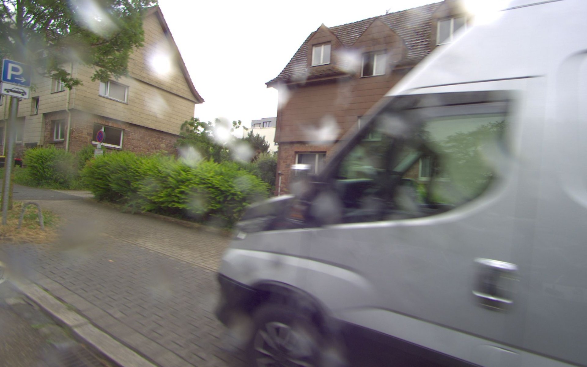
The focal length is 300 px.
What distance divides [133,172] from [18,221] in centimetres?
329

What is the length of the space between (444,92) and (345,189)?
0.76 meters

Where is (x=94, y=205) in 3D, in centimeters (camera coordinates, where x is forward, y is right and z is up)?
(999, -662, -44)

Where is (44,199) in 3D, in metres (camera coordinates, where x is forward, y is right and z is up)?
(10.09, -8.38, -0.24)

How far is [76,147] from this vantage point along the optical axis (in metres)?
16.8

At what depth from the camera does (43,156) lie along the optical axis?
13.4 meters

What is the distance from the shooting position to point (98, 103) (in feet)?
57.3

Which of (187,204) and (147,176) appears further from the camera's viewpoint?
(147,176)

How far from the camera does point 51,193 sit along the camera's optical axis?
39.6ft

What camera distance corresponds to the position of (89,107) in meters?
17.1

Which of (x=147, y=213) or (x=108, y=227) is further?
(x=147, y=213)

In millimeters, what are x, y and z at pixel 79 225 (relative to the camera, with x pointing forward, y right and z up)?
(6760, -4823, -735)

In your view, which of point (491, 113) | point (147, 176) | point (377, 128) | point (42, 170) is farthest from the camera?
point (42, 170)

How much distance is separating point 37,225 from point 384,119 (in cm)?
718

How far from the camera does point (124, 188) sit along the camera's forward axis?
9.70 metres

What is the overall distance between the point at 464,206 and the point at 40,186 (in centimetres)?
1710

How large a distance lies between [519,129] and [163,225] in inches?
309

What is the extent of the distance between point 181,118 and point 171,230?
1730cm

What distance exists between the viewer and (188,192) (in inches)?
311

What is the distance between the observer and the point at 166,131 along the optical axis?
2139cm

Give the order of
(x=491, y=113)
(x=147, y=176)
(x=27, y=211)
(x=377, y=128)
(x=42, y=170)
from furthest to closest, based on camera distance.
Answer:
1. (x=42, y=170)
2. (x=147, y=176)
3. (x=27, y=211)
4. (x=377, y=128)
5. (x=491, y=113)

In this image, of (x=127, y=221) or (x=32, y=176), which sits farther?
(x=32, y=176)

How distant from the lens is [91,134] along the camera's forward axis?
1739 centimetres
